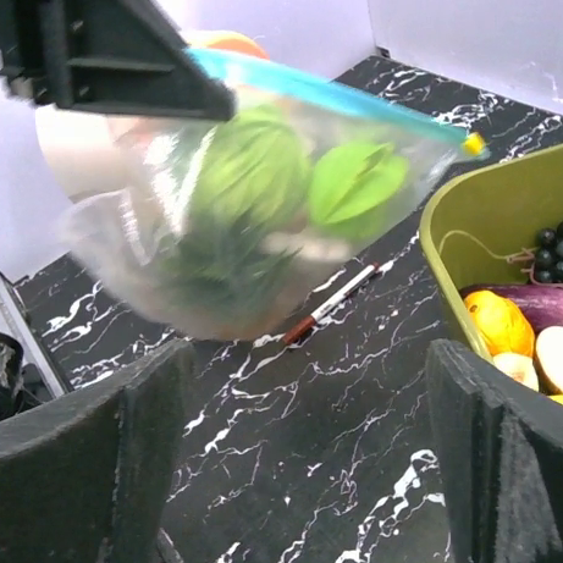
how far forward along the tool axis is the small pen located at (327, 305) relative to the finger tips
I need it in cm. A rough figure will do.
28 cm.
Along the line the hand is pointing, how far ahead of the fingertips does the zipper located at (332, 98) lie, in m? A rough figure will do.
0.17 m.
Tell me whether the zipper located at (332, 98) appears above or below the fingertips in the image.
Above.
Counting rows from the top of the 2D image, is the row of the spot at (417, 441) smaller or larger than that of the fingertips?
Larger.
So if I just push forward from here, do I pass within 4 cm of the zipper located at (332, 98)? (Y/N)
Y.
